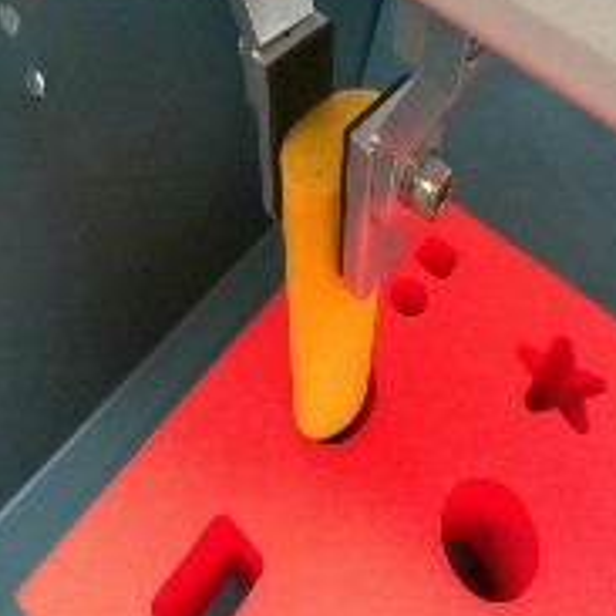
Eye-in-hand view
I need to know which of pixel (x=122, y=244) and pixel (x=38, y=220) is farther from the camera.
Pixel (x=122, y=244)
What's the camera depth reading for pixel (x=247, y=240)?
32 cm
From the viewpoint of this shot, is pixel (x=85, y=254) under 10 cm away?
No
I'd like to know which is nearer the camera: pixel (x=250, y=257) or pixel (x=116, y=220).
Pixel (x=116, y=220)
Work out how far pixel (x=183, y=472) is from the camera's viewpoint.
20 cm
